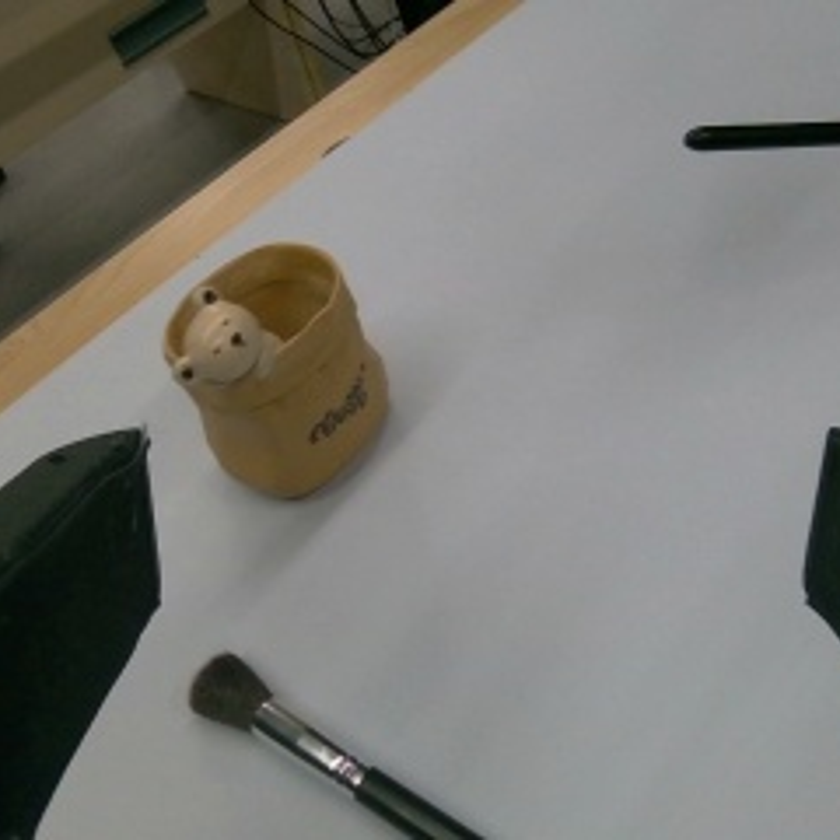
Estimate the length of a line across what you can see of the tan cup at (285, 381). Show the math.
Actual size ≈ 10.1 cm
Endpoints: (233, 263), (328, 477)
Size in the image = √((328 − 233)² + (477 − 263)²) = 234 px
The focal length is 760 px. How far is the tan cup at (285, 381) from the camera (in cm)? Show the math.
Depth = focal length × actual size / size in the image = 760 × 10.1 / 234 = 32.8 cm
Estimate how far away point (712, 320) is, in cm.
34.2
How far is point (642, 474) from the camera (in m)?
0.301
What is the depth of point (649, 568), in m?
0.275
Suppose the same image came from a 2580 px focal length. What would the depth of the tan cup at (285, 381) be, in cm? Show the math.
Depth = focal length × actual size / size in the image = 2580 × 10.1 / 234 = 111.4 cm
